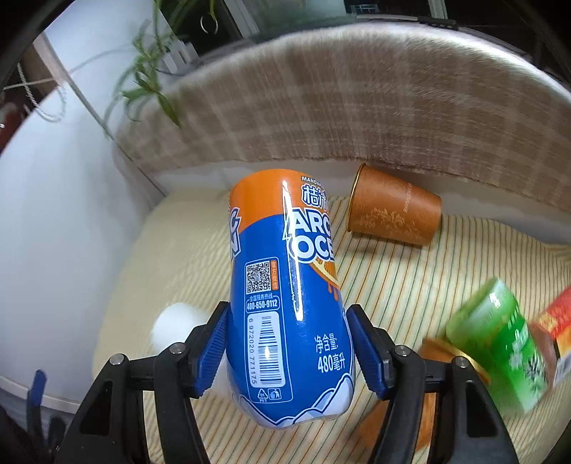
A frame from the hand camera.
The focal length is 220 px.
Where in the image can you see the blue bottle? (Use NOT_FOUND if it's out of view.) Answer: (x=286, y=296)
What is the distance between the camera and the surface at (x=195, y=255)? Answer: 29.3 cm
